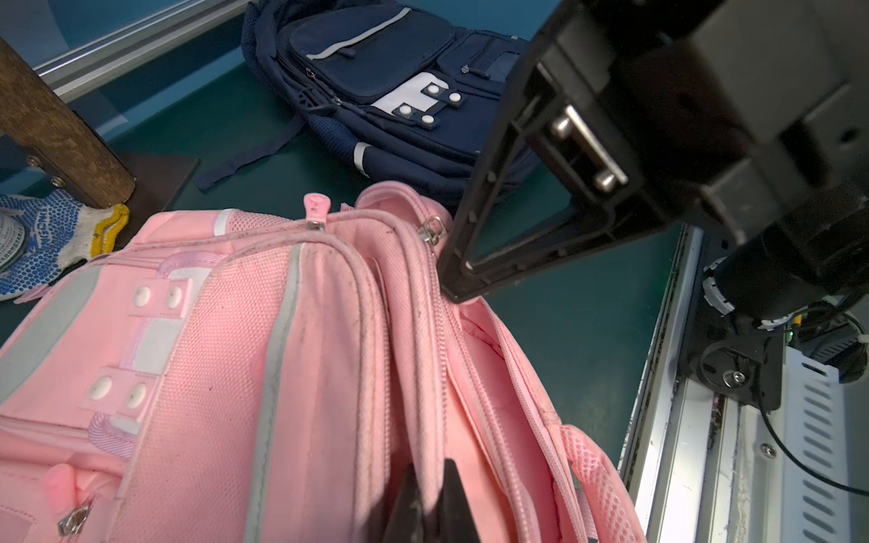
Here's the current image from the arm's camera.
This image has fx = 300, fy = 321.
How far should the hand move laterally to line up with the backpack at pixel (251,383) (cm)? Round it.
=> Left 8 cm
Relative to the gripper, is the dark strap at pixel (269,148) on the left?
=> Yep
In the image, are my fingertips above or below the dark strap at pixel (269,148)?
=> Below
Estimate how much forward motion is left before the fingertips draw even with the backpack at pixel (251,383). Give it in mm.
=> ~35 mm
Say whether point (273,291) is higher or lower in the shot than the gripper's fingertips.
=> Higher
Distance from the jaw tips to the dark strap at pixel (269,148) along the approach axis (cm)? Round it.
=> ~34 cm
